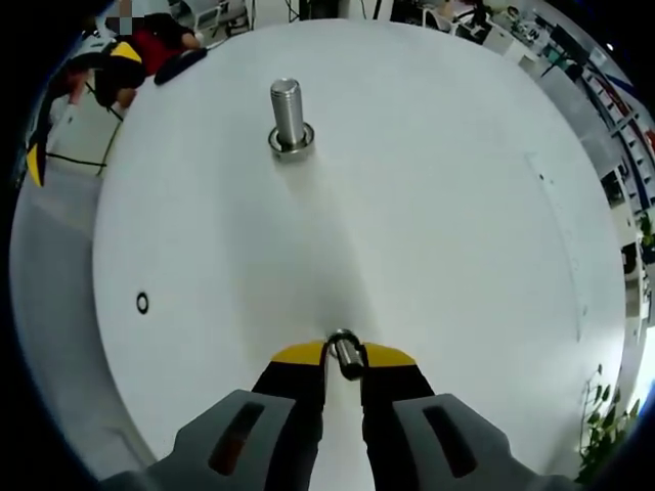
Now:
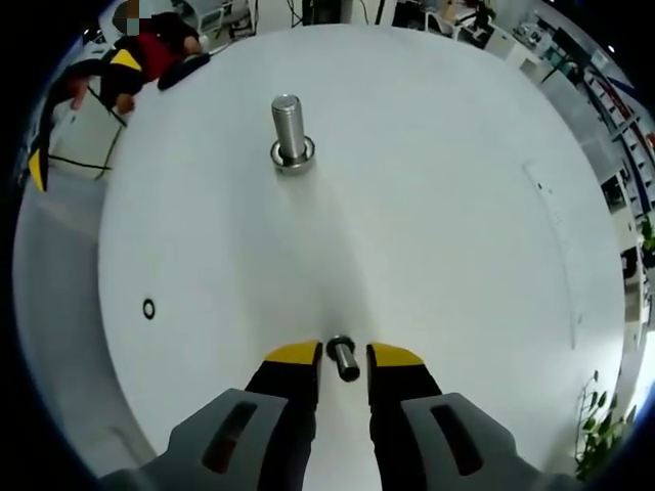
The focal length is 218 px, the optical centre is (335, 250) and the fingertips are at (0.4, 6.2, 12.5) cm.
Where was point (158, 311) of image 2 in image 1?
[152, 305]
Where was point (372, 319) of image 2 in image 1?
[372, 316]
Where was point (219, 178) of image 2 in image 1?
[215, 168]
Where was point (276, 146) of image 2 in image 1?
[275, 133]
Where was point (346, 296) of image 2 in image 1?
[346, 291]
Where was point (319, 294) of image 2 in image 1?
[317, 289]
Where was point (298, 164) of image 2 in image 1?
[297, 149]
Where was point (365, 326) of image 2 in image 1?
[366, 324]
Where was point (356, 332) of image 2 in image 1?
[357, 329]
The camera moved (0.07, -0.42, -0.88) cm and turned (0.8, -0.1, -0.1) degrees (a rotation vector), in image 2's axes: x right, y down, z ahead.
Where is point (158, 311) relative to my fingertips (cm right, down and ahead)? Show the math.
Match in image 1: (152, 305)
Lens distortion: too large to triangulate
Depth by eye ≈ 13.6 cm
Right of the camera ≈ -15.3 cm
Down from the camera ≈ 5.2 cm
Offset = (right, down, depth) − fingertips = (-15.3, 5.2, 13.6) − (0.4, 6.2, 12.5) = (-15.7, -1.0, 1.1) cm
Would the fingertips close on that exact spot? no
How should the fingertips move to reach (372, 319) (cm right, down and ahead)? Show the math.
Match in image 1: (372, 316)
Lens distortion: small
Without the rotation = (372, 316) rotated by (-0.8, 0.1, 0.1) degrees = (372, 319)
Shift in x = 372 − 372 = 0 px, too small to triangulate
Depth by eye ≈ 14.7 cm
Right of the camera ≈ 2.6 cm
Down from the camera ≈ 4.9 cm
Offset = (right, down, depth) − fingertips = (2.6, 4.9, 14.7) − (0.4, 6.2, 12.5) = (2.2, -1.3, 2.2) cm
Would the fingertips close on that exact spot? no
